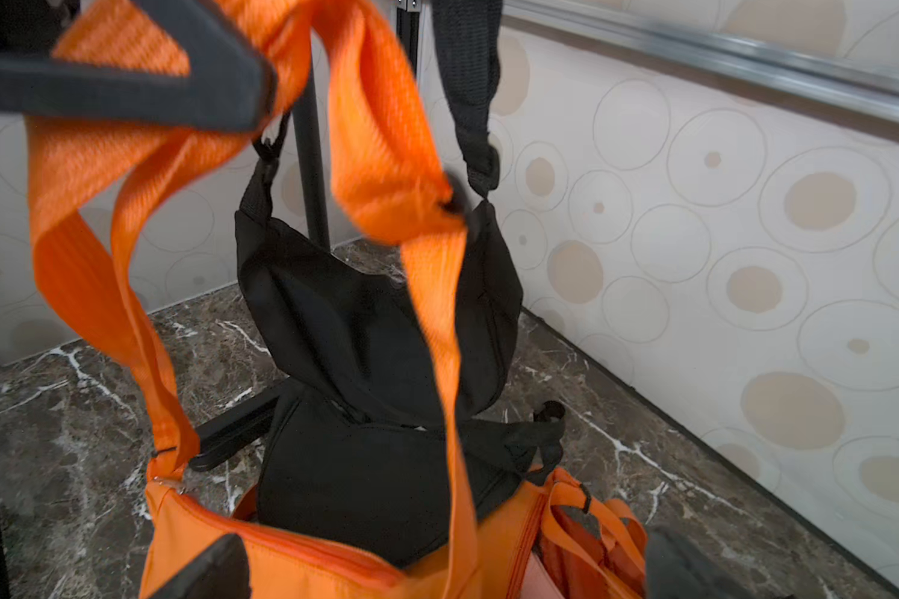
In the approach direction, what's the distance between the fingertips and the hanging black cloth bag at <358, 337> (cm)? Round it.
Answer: 24 cm
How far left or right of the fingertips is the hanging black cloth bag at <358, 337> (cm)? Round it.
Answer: 8 cm left
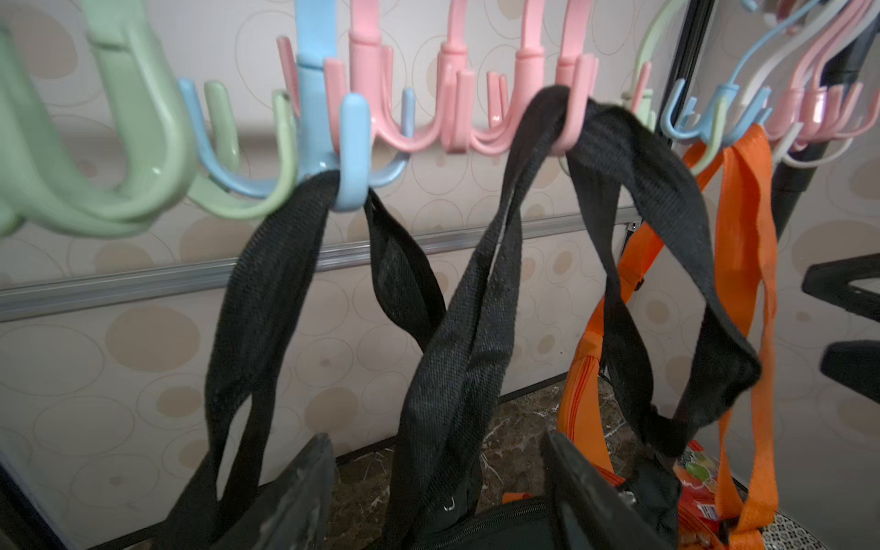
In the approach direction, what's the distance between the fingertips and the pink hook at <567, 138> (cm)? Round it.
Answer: 7 cm
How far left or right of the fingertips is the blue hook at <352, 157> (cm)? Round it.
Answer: 3 cm left
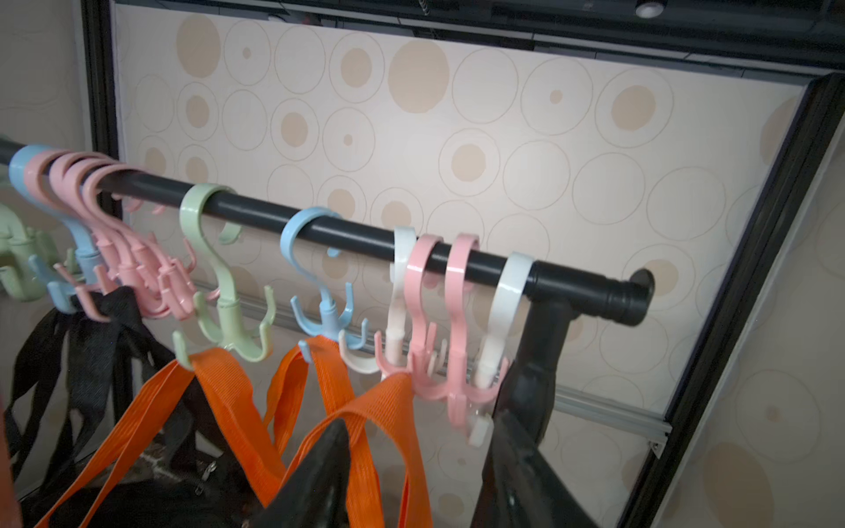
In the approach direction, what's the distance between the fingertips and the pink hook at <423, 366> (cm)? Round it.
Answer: 8 cm
